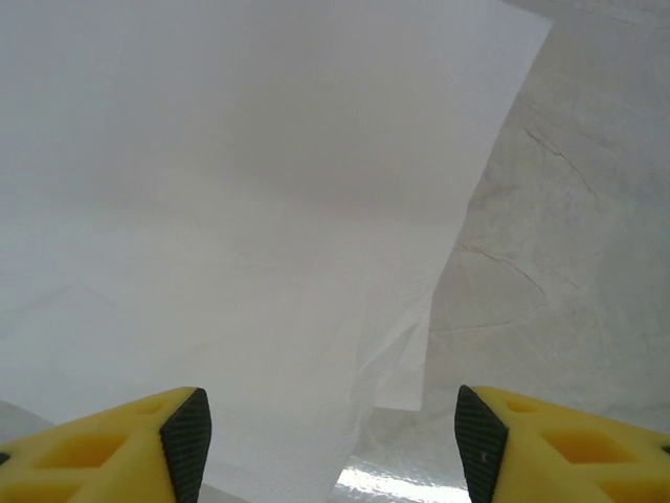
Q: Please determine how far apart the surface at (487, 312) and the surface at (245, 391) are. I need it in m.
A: 0.132 m
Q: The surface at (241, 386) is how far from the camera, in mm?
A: 214 mm
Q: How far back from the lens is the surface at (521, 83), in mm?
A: 200 mm
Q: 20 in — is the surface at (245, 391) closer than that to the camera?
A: yes
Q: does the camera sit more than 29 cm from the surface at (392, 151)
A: no
